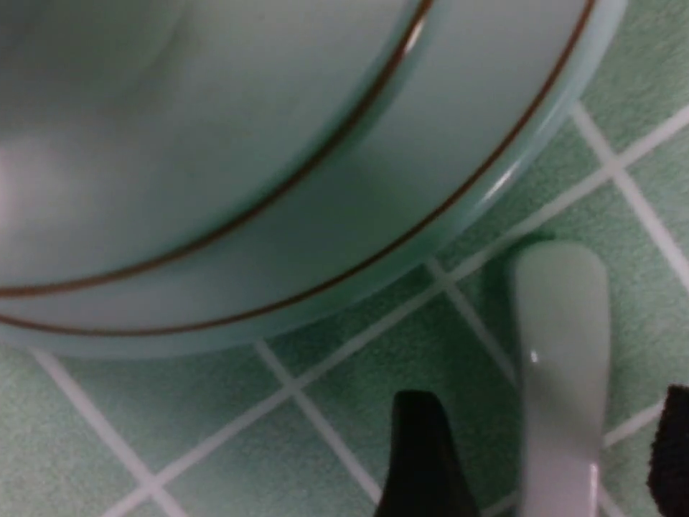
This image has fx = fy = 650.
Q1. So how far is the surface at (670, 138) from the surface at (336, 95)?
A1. Straight line: 6.7 centimetres.

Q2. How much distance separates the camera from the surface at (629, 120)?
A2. Close to 13.2 centimetres.

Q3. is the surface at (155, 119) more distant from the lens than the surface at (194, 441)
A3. No.

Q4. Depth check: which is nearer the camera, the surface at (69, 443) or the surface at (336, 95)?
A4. Looks like the surface at (336, 95).

